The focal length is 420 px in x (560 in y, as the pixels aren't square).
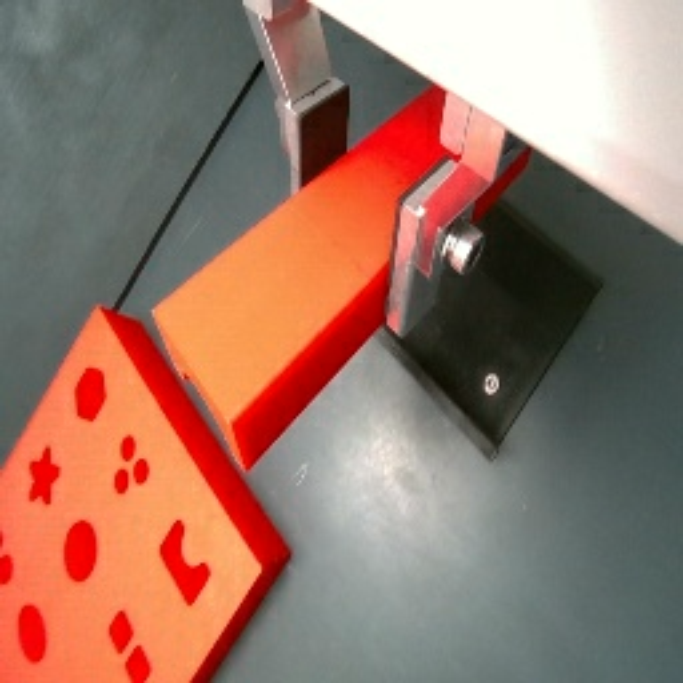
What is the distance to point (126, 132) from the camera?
37.7 centimetres

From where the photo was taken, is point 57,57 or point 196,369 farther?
point 57,57

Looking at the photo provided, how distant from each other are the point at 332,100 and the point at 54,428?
34.7 centimetres

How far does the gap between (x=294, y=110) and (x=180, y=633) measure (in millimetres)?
281

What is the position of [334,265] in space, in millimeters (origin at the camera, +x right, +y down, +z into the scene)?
(0, -19, 137)

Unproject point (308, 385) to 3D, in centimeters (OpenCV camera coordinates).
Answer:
(-0.8, 1.0, 13.5)

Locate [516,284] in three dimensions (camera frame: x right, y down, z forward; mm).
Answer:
(126, -31, 287)

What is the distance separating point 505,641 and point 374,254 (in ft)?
0.78

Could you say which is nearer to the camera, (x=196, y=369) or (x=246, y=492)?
(x=196, y=369)

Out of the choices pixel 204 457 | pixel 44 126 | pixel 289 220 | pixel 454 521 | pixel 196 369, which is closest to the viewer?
pixel 196 369

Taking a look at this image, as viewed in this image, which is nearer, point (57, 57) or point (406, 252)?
point (406, 252)

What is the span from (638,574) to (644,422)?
0.230 ft

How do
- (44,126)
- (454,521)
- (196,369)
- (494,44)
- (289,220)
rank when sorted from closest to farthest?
(494,44), (196,369), (289,220), (454,521), (44,126)

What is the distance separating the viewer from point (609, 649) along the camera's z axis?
0.832ft

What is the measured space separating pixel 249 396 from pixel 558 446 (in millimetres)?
241

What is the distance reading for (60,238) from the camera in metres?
0.38

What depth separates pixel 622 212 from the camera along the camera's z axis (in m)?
0.28

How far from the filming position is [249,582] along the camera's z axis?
28.4 cm

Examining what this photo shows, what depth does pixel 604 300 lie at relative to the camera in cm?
28.0

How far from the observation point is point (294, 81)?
5.52 inches

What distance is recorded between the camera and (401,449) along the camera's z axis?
31.1cm

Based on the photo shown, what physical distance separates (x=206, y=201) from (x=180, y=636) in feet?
0.93

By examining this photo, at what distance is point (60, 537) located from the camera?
1.130ft
